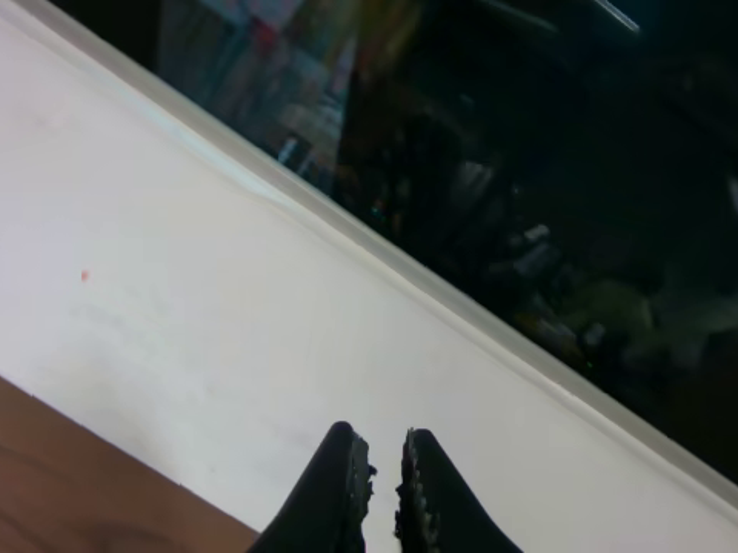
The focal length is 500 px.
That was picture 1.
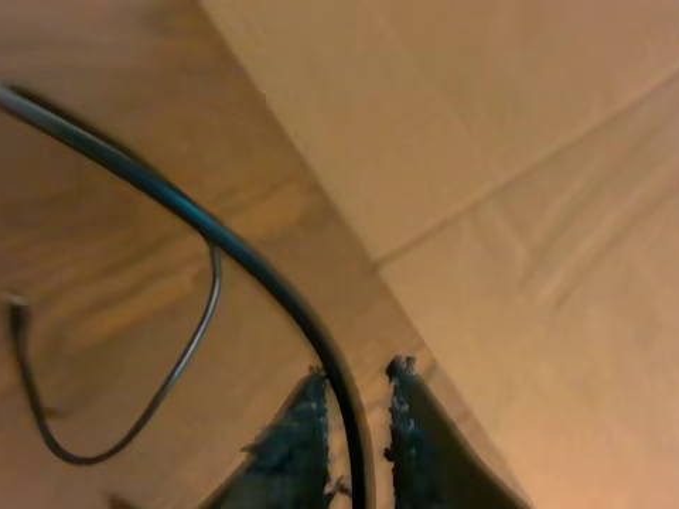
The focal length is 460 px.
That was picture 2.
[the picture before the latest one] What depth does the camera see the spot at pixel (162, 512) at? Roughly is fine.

54 centimeters

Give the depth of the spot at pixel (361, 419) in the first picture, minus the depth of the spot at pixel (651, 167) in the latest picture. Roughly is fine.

21 centimeters

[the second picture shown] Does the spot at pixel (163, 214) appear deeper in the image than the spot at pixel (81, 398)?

yes

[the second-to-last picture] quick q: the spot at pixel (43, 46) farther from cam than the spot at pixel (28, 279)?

no

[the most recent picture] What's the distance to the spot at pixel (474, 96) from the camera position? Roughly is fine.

39 centimeters

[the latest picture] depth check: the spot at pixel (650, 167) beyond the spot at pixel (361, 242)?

no

